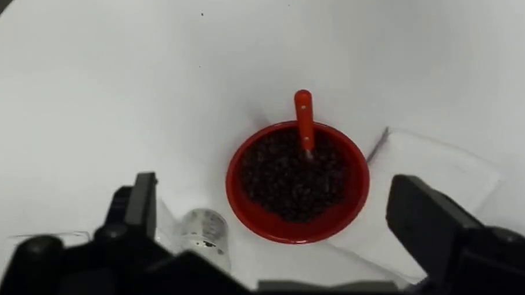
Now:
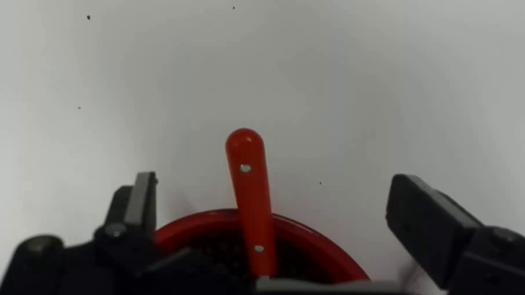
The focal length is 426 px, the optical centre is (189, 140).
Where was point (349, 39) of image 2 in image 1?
[356, 20]
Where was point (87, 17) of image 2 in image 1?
[204, 14]
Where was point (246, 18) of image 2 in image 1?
[298, 10]
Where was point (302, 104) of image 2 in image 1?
[329, 57]
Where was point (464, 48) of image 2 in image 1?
[420, 22]
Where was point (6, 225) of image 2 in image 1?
[164, 131]
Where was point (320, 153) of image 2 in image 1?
[338, 83]
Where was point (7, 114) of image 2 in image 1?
[160, 71]
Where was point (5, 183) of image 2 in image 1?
[162, 109]
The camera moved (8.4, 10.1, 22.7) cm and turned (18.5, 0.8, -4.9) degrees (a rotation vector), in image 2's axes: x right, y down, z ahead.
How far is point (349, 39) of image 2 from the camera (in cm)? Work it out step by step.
In image 1: (356, 20)
Lens distortion: small
With the camera's turn undone = (356, 20) rotated by (-18.5, -0.8, 4.9) degrees = (348, 174)
Shift in y = 174 - 39 = 135 px
Pixels from centre = 174 - 140 = 34 px
Depth = (focal length * move down - pixels from centre * move ahead) / shift = (426 * 10.1 - 34 * 22.7) / 135 = (4302.6 - 771.8) / 135 = 3530.8 / 135 = 26.2 cm
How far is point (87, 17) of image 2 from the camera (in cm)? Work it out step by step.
In image 1: (204, 14)
Lens distortion: small
With the camera's turn undone = (204, 14) rotated by (-18.5, -0.8, 4.9) degrees = (202, 156)
Shift in y = 156 - 17 = 139 px
Pixels from centre = 156 - 140 = 16 px
Depth = (focal length * move down - pixels from centre * move ahead) / shift = (426 * 10.1 - 16 * 22.7) / 139 = (4302.6 - 363.2) / 139 = 3939.4 / 139 = 28.3 cm
